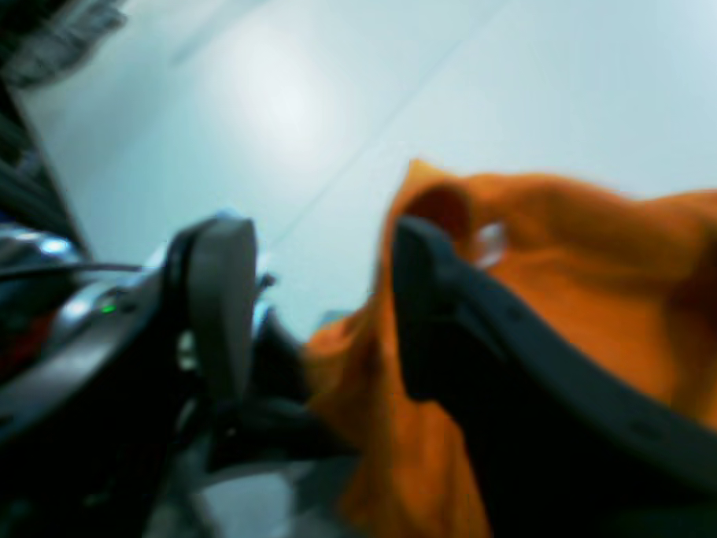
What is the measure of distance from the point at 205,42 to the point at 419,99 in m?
0.405

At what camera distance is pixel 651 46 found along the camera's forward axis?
0.951 ft

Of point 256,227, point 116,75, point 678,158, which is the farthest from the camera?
point 116,75

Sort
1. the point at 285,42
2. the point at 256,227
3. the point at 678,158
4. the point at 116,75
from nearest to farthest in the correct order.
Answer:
the point at 678,158 < the point at 256,227 < the point at 285,42 < the point at 116,75

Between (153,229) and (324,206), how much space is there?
20.4 cm

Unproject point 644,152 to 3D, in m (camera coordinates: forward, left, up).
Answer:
(0.258, -0.160, 0.066)

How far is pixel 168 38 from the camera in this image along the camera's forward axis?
674mm

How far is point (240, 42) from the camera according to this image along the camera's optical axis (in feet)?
1.808

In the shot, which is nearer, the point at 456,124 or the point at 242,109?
the point at 456,124

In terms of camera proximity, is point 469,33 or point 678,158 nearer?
point 678,158

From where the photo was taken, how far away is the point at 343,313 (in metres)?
0.287

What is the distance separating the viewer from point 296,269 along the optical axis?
324 mm

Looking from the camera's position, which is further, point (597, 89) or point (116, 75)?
point (116, 75)

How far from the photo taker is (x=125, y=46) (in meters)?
0.750

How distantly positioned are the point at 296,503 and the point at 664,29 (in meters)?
0.367

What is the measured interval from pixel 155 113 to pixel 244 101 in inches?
6.75

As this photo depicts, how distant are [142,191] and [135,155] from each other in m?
0.083

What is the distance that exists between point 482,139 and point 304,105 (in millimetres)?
193

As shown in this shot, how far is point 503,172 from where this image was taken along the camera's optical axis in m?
0.290

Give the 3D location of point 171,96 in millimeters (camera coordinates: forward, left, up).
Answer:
(565, 254, 233)

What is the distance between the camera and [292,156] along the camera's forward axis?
392 millimetres

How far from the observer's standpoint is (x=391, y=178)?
328 millimetres

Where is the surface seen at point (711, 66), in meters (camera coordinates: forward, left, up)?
(0.266, -0.202, 0.116)
